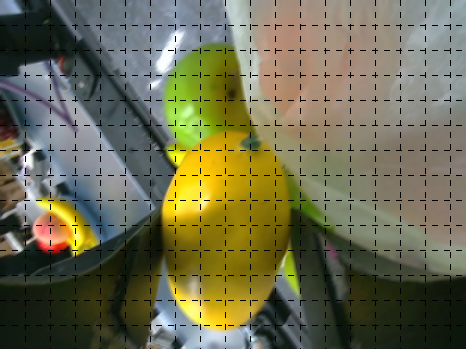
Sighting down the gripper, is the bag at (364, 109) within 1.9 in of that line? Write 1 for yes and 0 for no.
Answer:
0
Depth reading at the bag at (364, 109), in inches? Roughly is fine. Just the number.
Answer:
7
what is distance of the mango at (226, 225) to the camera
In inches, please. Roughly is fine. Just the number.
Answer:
4
